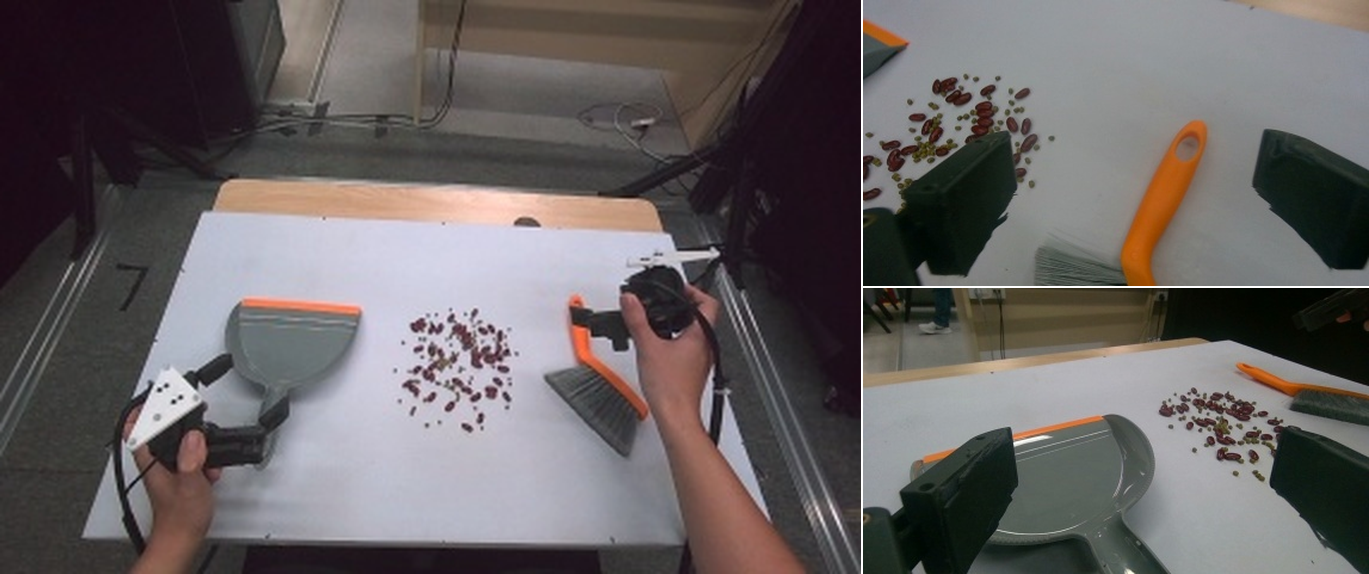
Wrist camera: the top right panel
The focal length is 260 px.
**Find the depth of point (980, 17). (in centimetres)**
29.4 cm

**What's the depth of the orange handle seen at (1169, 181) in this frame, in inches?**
7.0 in

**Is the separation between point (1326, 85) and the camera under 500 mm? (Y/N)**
Y

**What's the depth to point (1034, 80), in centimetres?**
24.6 cm

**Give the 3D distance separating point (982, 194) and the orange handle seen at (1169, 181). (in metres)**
0.130 m

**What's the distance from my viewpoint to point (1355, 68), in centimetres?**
21.2 cm

